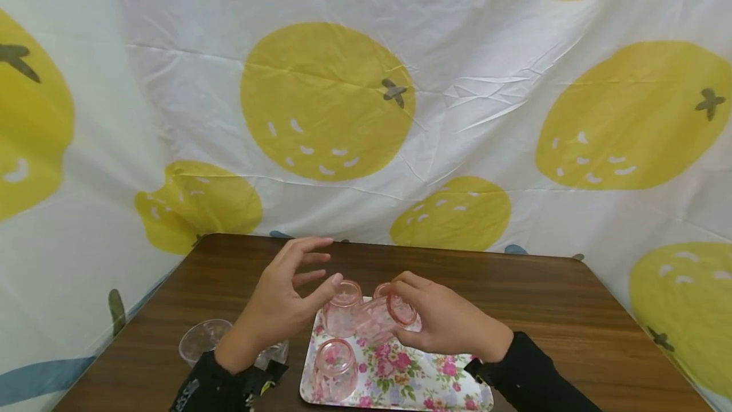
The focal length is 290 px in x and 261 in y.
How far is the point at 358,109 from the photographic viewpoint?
54.7cm

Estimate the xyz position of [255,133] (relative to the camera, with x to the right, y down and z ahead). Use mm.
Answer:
(-231, -163, 591)

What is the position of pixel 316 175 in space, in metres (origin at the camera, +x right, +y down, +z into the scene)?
(-0.119, -0.078, 0.644)

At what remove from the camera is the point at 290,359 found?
49.1 cm

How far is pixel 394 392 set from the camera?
459 millimetres

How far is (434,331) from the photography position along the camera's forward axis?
36.2 cm

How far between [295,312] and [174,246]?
502mm

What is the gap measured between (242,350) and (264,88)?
0.471 meters

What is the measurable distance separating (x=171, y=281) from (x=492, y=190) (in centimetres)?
73.2

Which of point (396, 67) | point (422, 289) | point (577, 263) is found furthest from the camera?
point (577, 263)

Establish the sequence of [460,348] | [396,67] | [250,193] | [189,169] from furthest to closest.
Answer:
[250,193] > [189,169] > [396,67] > [460,348]

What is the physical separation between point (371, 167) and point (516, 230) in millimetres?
432

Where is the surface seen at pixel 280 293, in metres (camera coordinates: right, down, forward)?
(-0.098, 0.103, 0.319)

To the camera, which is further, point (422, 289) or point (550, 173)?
point (550, 173)

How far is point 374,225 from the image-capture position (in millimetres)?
735

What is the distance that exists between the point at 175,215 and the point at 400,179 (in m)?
0.498

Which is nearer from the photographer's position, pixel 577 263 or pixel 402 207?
pixel 402 207

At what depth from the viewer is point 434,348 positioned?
35.7cm

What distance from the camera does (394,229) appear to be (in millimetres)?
746

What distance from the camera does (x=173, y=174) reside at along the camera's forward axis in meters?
0.591

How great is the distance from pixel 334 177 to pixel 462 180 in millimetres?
279

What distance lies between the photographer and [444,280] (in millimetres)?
651

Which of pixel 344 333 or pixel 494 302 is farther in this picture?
pixel 494 302
